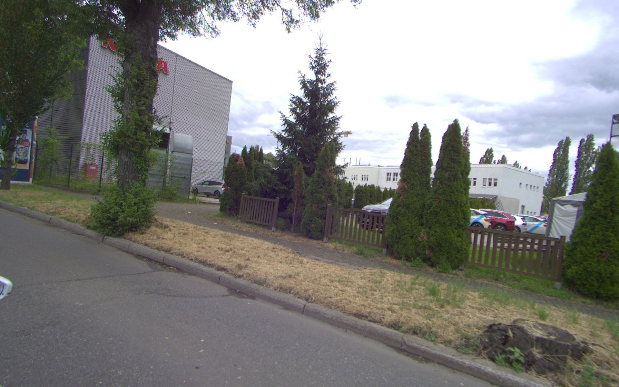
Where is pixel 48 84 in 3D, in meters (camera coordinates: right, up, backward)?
(-10.69, 4.60, -12.97)

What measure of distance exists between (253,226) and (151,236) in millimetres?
4390

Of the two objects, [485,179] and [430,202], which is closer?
[430,202]

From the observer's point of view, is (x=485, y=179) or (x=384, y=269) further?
(x=485, y=179)

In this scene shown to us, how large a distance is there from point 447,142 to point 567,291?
13.1 feet

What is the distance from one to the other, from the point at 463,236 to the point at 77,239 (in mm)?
8989

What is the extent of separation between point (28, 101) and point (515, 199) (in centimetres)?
6859

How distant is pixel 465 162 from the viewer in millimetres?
7862

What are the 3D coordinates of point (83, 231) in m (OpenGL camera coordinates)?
(-5.40, -0.68, -7.57)

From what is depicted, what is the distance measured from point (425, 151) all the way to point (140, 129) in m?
7.22

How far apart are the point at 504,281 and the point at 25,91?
680 inches

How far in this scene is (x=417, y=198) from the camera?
8264mm

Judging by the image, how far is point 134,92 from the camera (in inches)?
298

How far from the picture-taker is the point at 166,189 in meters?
18.9

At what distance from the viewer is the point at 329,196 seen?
10096 millimetres

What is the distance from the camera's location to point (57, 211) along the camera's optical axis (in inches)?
370

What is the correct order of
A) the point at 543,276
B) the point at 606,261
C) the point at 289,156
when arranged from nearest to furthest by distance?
the point at 606,261 < the point at 543,276 < the point at 289,156

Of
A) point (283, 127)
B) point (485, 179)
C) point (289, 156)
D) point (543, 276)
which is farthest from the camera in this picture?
point (485, 179)

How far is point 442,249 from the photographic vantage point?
7.67 metres

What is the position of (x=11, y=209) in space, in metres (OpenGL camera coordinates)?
(-9.55, -0.21, -10.15)

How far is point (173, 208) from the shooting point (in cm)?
1596

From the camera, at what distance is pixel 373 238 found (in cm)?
1070

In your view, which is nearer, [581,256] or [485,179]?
[581,256]
